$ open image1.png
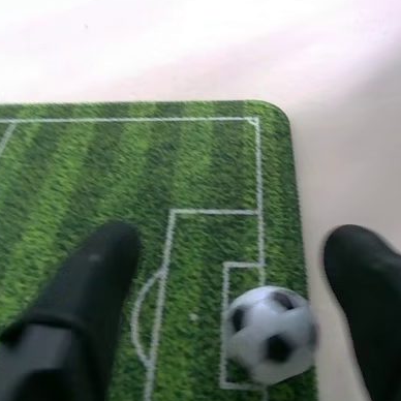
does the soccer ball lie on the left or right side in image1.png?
right

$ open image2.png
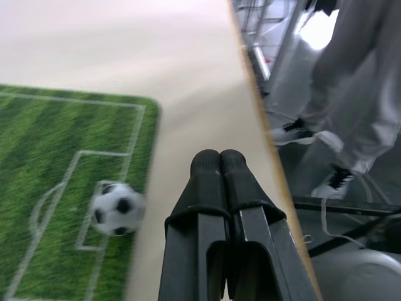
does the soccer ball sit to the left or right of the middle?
left

